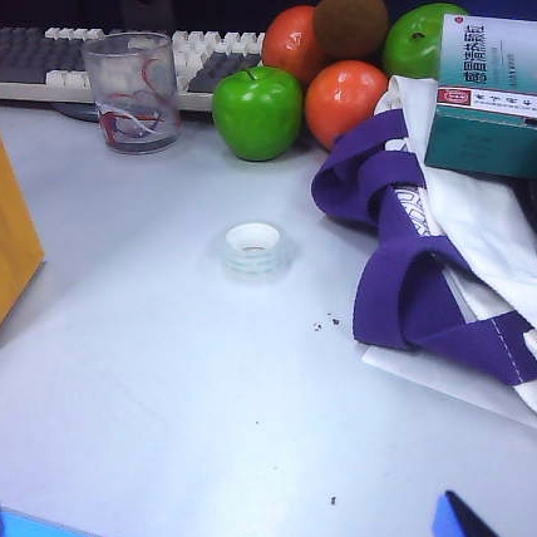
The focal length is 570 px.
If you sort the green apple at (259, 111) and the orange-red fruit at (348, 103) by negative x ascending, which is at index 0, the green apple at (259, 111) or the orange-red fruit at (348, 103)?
the orange-red fruit
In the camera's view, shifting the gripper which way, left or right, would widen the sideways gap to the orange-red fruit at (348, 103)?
left
